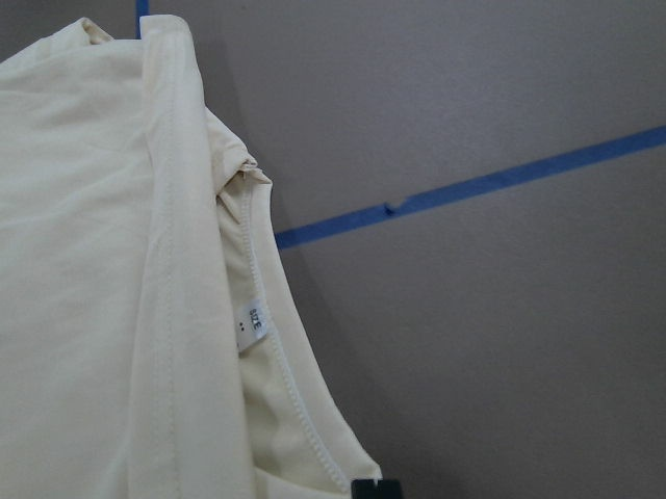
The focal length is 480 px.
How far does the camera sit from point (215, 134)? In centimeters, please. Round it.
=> Around 26 centimeters.
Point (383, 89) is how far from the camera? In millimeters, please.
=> 277 millimeters or so.
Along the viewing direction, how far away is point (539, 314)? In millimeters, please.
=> The depth is 208 millimeters.
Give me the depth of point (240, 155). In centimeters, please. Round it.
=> Somewhere near 25 centimeters.
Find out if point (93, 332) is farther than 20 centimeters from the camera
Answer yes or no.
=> Yes
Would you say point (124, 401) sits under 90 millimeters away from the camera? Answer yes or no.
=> No
